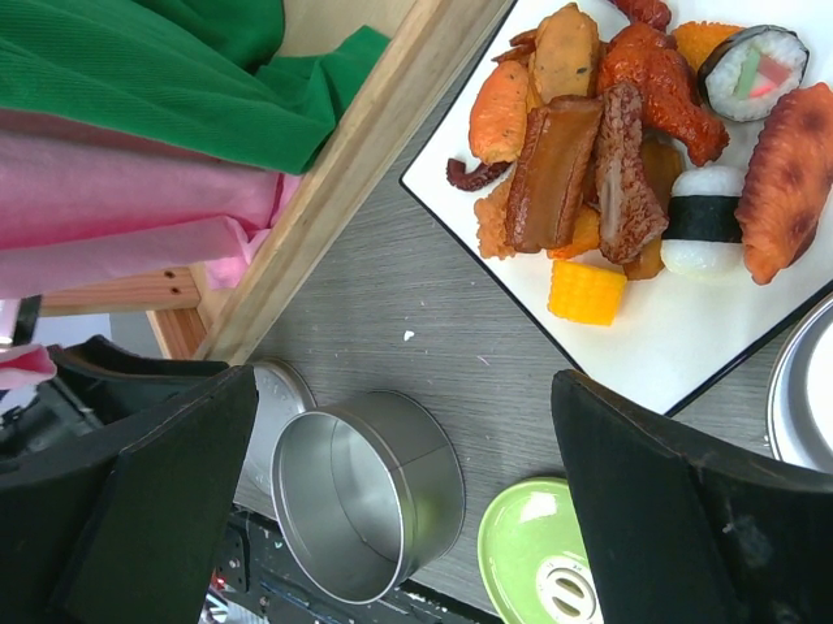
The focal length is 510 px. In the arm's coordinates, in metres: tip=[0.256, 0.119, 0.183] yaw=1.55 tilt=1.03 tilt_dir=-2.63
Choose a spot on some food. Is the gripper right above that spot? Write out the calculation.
Food: pixel (759, 64)
Spot straight below the gripper: (597, 342)
Error right in the picture ~ 0.071 m
Error up in the picture ~ 0.116 m
Picture right, in the arm's axes = (cos(yaw), sin(yaw)) = (cos(1.55), sin(1.55)) = (0.021, 1.000)
Picture up, in the arm's axes = (-sin(yaw), cos(yaw)) = (-1.000, 0.021)
Move = error right * picture right + error up * picture up = 0.071 * (0.021, 1.000) + 0.116 * (-1.000, 0.021) = (-0.115, 0.073) m
New position = tip + move = (0.256, 0.119) + (-0.115, 0.073) = (0.141, 0.192) m
Distance to move = sqrt((-0.115)**2 + 0.073**2) = 0.136 m
Lined up (within 0.02 m)? 0.136 >= 0.02, so no
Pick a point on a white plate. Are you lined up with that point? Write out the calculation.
White plate: pixel (681, 332)
Spot straight below the gripper: (597, 342)
Error right in the picture ~ 0.040 m
Error up in the picture ~ 0.007 m
Picture right, in the arm's axes = (cos(yaw), sin(yaw)) = (cos(1.55), sin(1.55)) = (0.021, 1.000)
Picture up, in the arm's axes = (-sin(yaw), cos(yaw)) = (-1.000, 0.021)
Move = error right * picture right + error up * picture up = 0.040 * (0.021, 1.000) + 0.007 * (-1.000, 0.021) = (-0.006, 0.040) m
New position = tip + move = (0.256, 0.119) + (-0.006, 0.040) = (0.250, 0.159) m
Distance to move = sqrt((-0.006)**2 + 0.040**2) = 0.040 m
Lined up (within 0.02 m)? 0.040 >= 0.02, so no
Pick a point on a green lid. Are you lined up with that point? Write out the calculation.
Green lid: pixel (530, 546)
Spot straight below the gripper: (597, 342)
Error right in the picture ~ -0.042 m
Error up in the picture ~ -0.128 m
Picture right, in the arm's axes = (cos(yaw), sin(yaw)) = (cos(1.55), sin(1.55)) = (0.021, 1.000)
Picture up, in the arm's axes = (-sin(yaw), cos(yaw)) = (-1.000, 0.021)
Move = error right * picture right + error up * picture up = -0.042 * (0.021, 1.000) + (-0.128) * (-1.000, 0.021) = (0.127, -0.045) m
New position = tip + move = (0.256, 0.119) + (0.127, -0.045) = (0.383, 0.074) m
Distance to move = sqrt(0.127**2 + (-0.045)**2) = 0.135 m
Lined up (within 0.02 m)? 0.135 >= 0.02, so no
